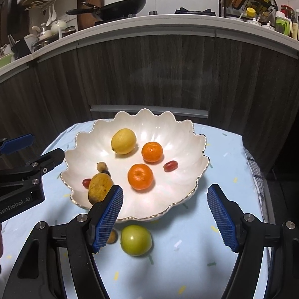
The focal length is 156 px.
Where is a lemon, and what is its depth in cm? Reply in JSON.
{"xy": [123, 141], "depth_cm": 32.1}
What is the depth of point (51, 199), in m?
0.252
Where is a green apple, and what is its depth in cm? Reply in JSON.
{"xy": [135, 240], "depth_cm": 17.4}
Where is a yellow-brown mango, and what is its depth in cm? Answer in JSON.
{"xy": [99, 188], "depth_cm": 23.1}
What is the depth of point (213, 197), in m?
0.105
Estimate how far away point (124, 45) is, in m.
0.494
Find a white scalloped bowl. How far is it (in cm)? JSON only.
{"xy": [178, 191], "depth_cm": 26.3}
